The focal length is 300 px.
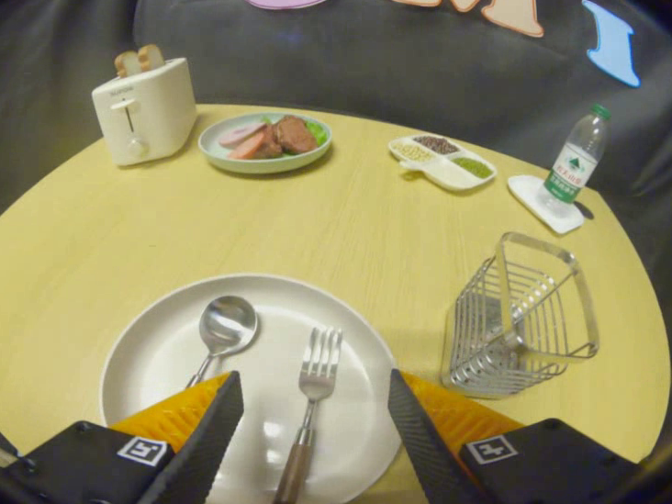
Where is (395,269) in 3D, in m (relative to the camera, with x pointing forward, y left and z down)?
(0.290, -0.058, 0.019)

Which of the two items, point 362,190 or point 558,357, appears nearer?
point 558,357

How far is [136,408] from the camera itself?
150 millimetres

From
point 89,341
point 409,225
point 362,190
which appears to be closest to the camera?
point 89,341

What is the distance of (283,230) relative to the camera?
0.317m

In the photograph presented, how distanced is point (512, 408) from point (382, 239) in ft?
0.767

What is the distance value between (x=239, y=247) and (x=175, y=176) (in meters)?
0.200

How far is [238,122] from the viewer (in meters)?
0.474

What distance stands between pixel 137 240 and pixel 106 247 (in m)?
0.042

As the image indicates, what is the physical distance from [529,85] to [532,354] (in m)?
0.612

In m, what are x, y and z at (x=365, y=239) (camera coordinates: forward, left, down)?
(0.317, -0.032, -0.016)

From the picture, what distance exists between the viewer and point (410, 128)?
0.560 meters

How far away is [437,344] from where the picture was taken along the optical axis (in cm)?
23.1

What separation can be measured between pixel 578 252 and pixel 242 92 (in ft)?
2.620

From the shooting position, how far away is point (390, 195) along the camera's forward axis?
378mm

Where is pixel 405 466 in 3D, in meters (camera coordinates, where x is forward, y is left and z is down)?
(0.150, -0.050, 0.167)

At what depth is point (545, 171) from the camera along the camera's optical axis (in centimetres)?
51.4

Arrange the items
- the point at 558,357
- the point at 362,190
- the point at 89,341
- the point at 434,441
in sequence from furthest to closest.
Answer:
the point at 362,190 > the point at 89,341 > the point at 558,357 > the point at 434,441

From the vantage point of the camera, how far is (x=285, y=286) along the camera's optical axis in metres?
0.236

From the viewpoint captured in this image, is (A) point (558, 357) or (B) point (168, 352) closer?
(A) point (558, 357)

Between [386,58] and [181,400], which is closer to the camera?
[181,400]

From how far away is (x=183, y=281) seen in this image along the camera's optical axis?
25.5 cm

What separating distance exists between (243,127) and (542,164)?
64.8cm
